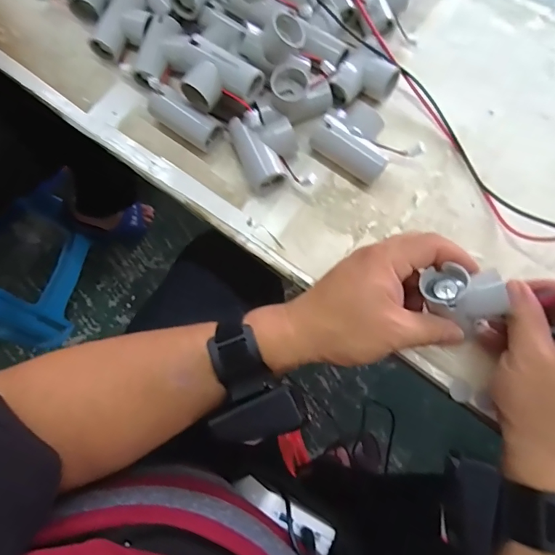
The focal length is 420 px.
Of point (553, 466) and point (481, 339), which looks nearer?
point (553, 466)

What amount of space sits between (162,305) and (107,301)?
0.69 meters

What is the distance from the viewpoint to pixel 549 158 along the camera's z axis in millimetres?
424

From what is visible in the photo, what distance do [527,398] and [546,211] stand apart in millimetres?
199

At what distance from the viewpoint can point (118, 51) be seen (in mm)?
441

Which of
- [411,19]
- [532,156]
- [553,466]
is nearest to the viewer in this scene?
[553,466]

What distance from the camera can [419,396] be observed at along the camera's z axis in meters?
1.06

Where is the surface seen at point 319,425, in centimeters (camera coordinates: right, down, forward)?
(10.5, 36.7, 107.7)

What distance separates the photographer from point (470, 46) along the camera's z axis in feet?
1.51

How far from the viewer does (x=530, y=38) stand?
1.510 feet

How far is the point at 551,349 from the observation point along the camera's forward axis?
0.967 feet

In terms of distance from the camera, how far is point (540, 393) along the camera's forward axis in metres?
0.29

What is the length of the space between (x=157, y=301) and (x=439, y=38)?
18.06 inches

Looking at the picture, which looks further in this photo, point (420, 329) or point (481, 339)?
point (481, 339)

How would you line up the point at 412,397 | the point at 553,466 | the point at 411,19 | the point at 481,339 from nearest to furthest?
1. the point at 553,466
2. the point at 481,339
3. the point at 411,19
4. the point at 412,397

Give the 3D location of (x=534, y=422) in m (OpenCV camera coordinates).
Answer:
(0.173, 0.097, 0.294)

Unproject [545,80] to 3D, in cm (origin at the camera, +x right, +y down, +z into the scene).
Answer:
(28.1, -20.7, 44.2)

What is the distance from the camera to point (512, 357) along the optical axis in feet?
1.02

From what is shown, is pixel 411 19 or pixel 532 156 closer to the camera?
pixel 532 156

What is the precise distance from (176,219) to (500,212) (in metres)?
0.98

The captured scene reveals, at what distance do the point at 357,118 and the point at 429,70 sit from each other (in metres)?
0.12

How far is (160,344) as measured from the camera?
317 mm

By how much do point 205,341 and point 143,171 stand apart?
0.21 meters
